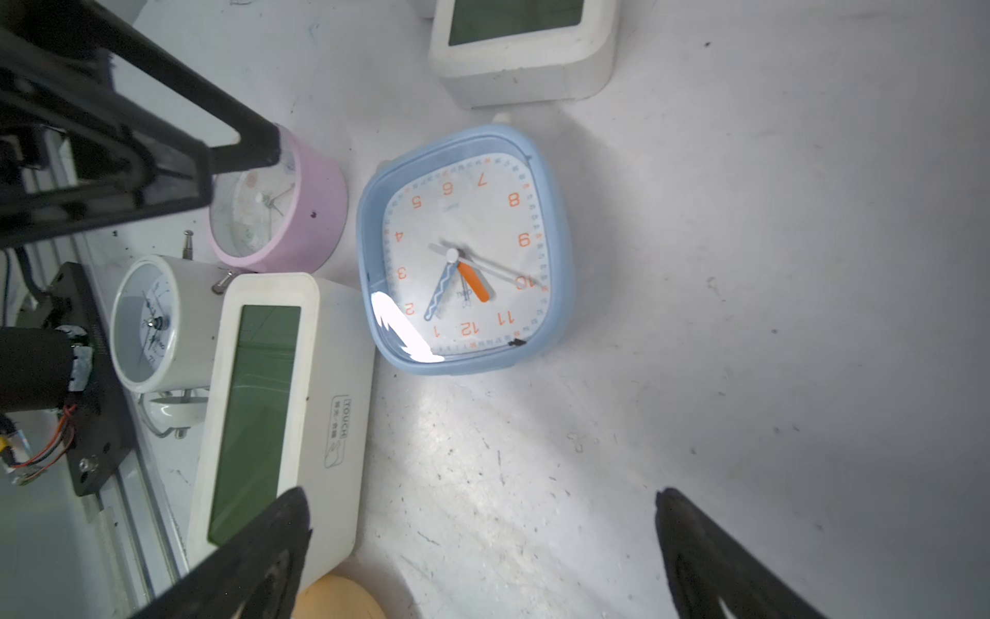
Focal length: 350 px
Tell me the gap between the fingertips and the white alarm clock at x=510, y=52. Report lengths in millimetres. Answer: Something like 175 mm.
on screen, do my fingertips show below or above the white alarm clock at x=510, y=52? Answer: The fingertips appear below the white alarm clock at x=510, y=52 in the image.
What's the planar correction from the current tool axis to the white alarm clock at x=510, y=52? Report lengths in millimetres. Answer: Move 11 mm right and 115 mm up.
